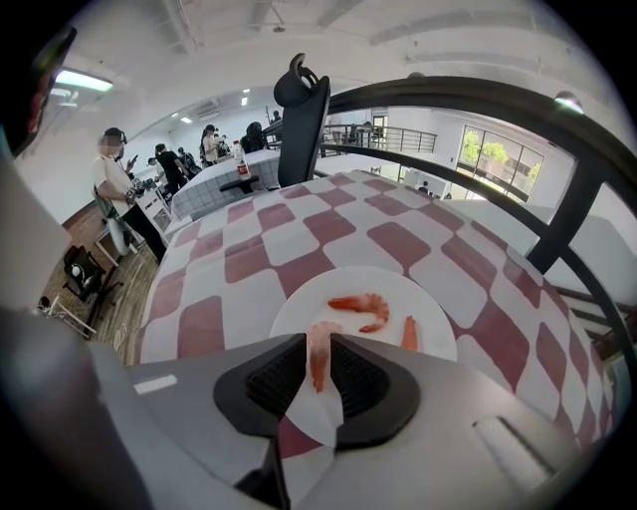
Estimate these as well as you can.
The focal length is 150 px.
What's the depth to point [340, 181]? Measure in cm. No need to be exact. 38
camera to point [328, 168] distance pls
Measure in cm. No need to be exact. 345
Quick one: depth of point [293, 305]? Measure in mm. 134
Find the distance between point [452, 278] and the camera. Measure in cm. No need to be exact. 14
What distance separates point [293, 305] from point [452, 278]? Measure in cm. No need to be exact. 18
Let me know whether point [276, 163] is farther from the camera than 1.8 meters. No
